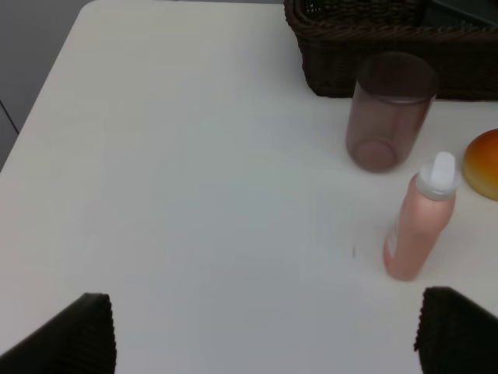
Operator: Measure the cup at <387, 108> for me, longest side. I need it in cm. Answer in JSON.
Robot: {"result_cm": 11.2}
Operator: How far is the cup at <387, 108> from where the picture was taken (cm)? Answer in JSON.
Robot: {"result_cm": 39.4}
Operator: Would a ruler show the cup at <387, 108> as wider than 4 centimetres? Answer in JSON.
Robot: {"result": true}
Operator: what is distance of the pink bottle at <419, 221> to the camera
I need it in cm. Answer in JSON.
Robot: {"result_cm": 33.6}
